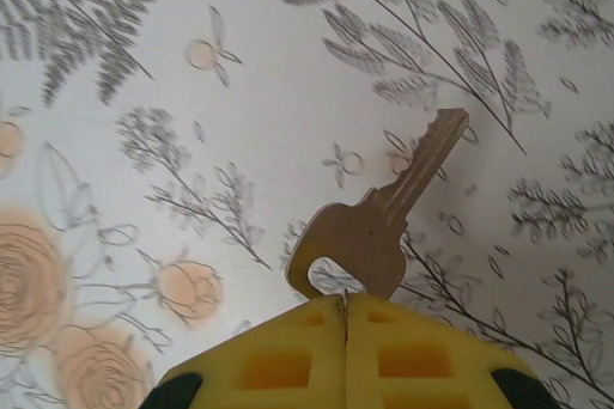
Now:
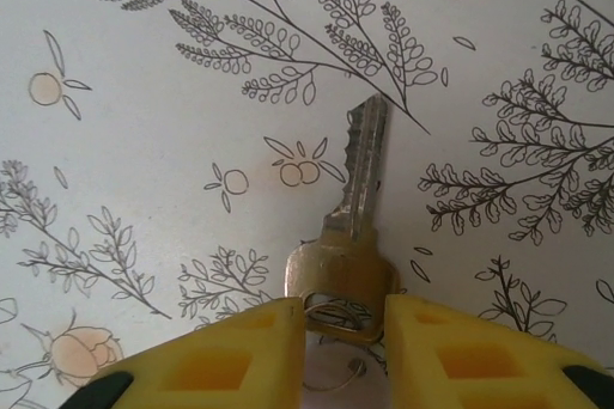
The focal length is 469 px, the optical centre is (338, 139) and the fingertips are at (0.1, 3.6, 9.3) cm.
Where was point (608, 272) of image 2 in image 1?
out of view
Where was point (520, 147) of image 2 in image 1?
[600, 179]
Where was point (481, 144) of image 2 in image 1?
[568, 170]
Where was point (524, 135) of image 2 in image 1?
[606, 170]
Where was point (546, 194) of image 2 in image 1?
out of view
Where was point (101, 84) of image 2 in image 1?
[251, 60]
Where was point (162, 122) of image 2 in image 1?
[298, 101]
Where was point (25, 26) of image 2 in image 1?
[195, 0]
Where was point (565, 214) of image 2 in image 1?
out of view
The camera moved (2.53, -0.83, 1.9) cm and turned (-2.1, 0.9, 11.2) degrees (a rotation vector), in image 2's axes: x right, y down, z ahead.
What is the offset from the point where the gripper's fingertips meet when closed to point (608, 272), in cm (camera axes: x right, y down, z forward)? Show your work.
Match in image 1: out of view, so can't triangulate
Depth by eye ~ 9.4 cm
Right of the camera = (x - centre x) * depth / focal length = (608 - 338) * 9.4 / 469 = 5.4 cm
Down from the camera = (y - centre y) * depth / focal length = (272 - 139) * 9.4 / 469 = 2.7 cm
Offset = (right, down, depth) - fingertips = (5.4, 2.7, 9.4) - (0.1, 3.6, 9.3) = (5.3, -0.9, 0.1) cm
Would closing now pinch that exact spot? no
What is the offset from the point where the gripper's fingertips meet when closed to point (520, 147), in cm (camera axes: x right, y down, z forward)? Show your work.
Match in image 1: (600, 179)
Lens distortion: small
Corrected for the turn = (600, 179) rotated by (2.1, -0.9, -11.2) degrees = (591, 111)
Disparity in x = 591 - 520 = 71 px
Pixels from centre = 591 - 338 = 253 px
Depth = (focal length * move right - pixels from centre * move ahead) / disparity = (469 * 2.53 - 253 * 1.9) / 71 = (1186.57 - 480.7) / 71 = 705.87 / 71 = 9.9 cm
Right of the camera = (x - centre x) * depth / focal length = (520 - 338) * 9.9 / 469 = 3.8 cm
Down from the camera = (y - centre y) * depth / focal length = (147 - 139) * 9.9 / 469 = 0.2 cm
Offset = (right, down, depth) - fingertips = (3.8, 0.2, 9.9) - (0.1, 3.6, 9.3) = (3.7, -3.4, 0.6) cm
Would closing now pinch that exact spot? no
